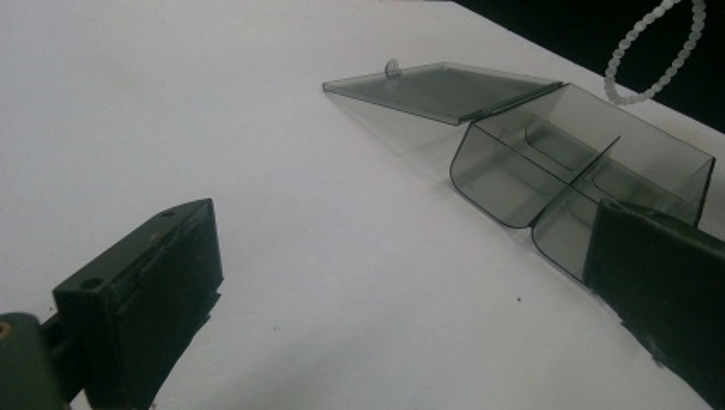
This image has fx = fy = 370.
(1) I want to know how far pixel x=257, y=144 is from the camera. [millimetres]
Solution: 223 millimetres
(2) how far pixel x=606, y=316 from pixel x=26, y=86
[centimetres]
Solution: 33.9 centimetres
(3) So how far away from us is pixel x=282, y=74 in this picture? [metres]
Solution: 0.299 metres
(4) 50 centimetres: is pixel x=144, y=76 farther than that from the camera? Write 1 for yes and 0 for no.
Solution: 0
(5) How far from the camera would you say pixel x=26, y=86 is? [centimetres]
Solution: 20.7 centimetres
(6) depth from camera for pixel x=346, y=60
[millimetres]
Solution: 355 millimetres
